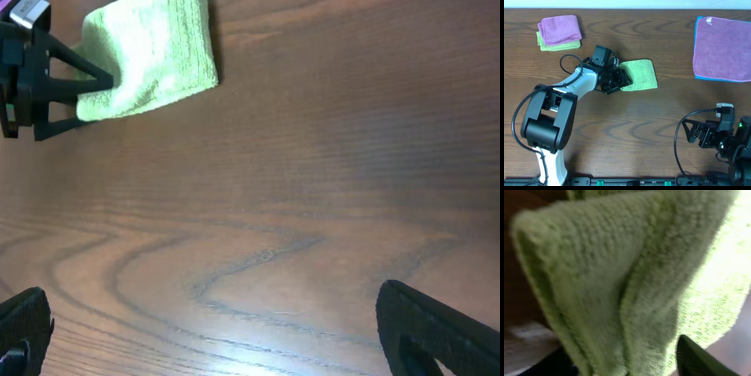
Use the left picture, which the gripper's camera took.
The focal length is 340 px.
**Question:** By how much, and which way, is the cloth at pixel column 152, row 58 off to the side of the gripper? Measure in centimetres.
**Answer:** Left 5.2 cm

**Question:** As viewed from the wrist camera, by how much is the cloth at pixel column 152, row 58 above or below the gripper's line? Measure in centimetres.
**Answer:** Up 4.9 cm

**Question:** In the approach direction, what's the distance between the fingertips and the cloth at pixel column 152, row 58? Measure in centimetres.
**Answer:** Approximately 27.2 cm

